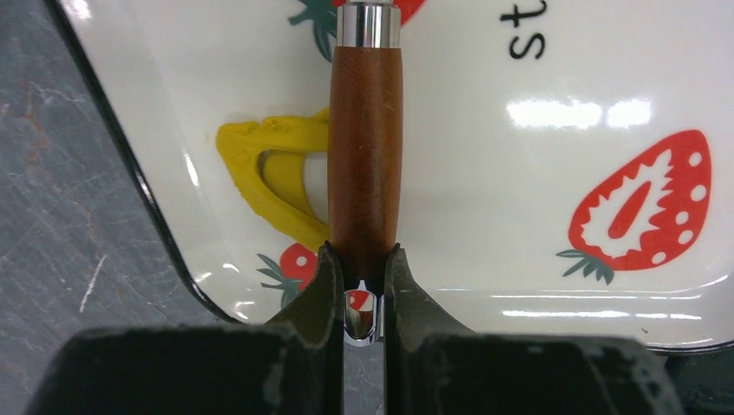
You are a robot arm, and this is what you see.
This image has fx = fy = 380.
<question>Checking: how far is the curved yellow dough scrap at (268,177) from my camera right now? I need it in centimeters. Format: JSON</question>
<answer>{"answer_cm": 16.3}</answer>
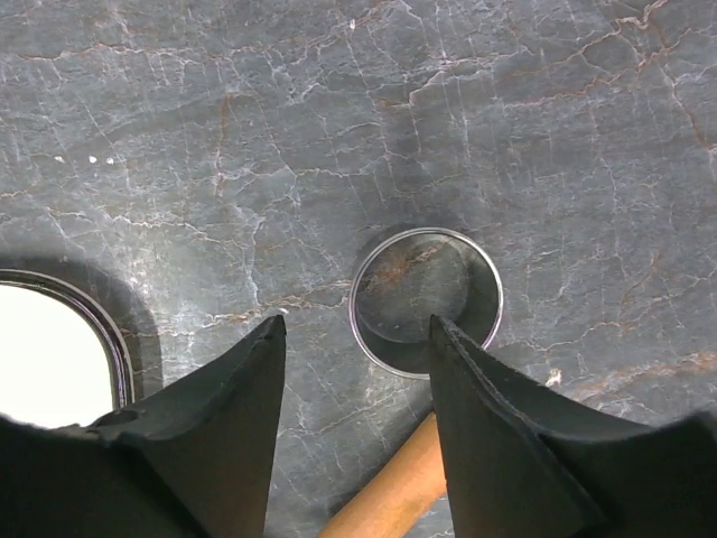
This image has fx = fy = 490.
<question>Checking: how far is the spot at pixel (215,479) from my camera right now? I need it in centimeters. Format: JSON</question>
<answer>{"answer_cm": 7.5}</answer>
